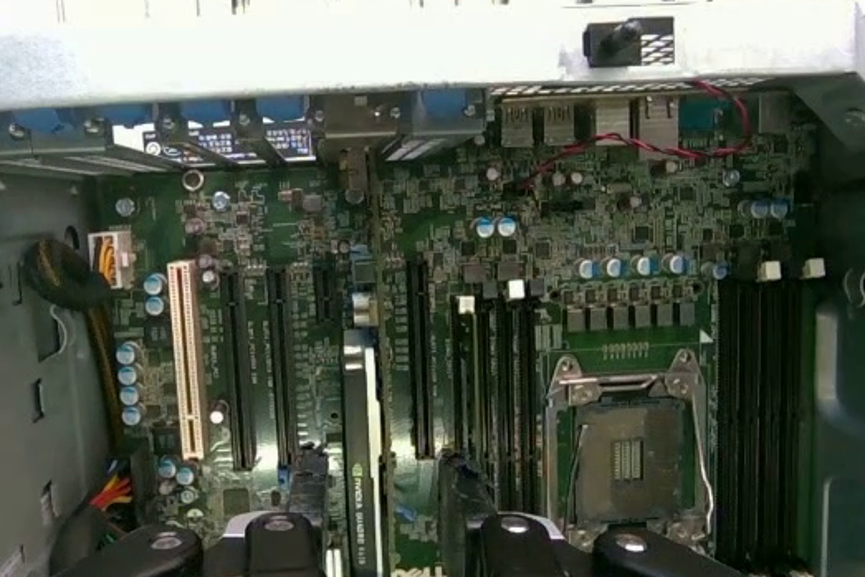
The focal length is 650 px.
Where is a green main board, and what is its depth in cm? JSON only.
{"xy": [286, 217], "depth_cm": 28.7}
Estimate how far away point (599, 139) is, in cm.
23.7
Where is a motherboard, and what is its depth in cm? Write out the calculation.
Pixel: (530, 303)
Opposite edges: (131, 439), (807, 312)
Size in pixels = √((807 − 131)² + (439 − 312)²) = 688 px
Actual size ≈ 31.6 cm
Depth = focal length × actual size ÷ size in pixels = 650 × 31.6 ÷ 688 = 29.9 cm
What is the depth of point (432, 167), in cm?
28.7
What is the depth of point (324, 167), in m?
0.286
